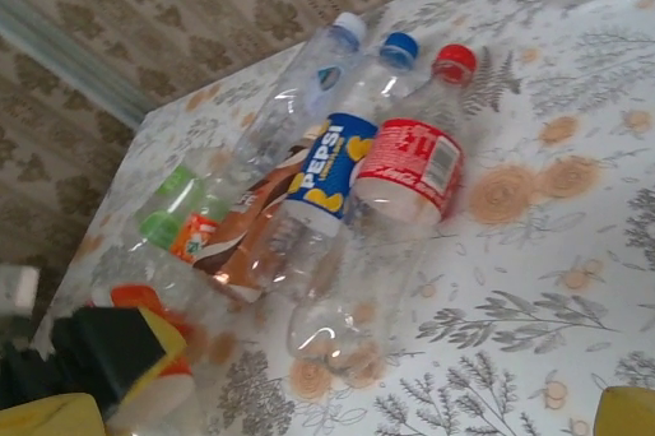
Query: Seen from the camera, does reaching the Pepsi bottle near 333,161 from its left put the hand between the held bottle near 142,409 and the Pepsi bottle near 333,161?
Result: yes
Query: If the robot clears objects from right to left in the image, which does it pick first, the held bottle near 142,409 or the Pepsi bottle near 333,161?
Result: the Pepsi bottle
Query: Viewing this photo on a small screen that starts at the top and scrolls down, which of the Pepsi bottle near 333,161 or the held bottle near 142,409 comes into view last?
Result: the held bottle
